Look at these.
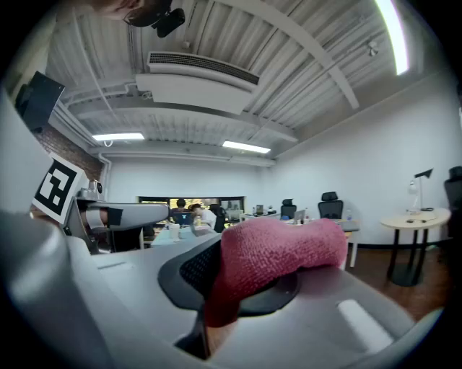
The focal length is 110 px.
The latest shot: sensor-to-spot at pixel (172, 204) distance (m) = 3.05
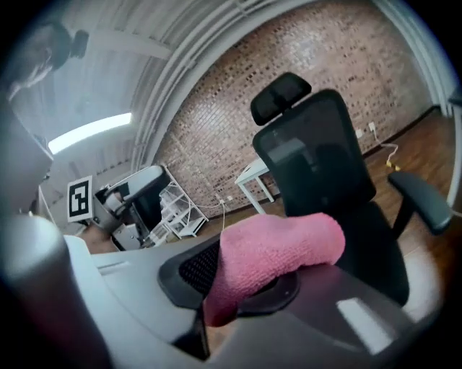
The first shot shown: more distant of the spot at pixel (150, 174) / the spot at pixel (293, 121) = spot at pixel (150, 174)
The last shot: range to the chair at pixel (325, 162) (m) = 0.38
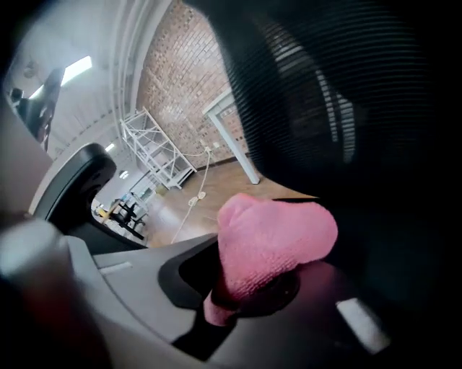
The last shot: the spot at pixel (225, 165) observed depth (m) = 1.77
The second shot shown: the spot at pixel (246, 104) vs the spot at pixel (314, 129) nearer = spot at pixel (314, 129)
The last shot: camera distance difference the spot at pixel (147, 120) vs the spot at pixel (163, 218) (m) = 0.39
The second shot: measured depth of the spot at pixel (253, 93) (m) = 1.17
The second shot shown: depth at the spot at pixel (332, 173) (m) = 0.36
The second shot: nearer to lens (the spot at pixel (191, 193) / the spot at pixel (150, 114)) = spot at pixel (150, 114)
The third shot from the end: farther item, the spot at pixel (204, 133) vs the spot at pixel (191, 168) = spot at pixel (191, 168)
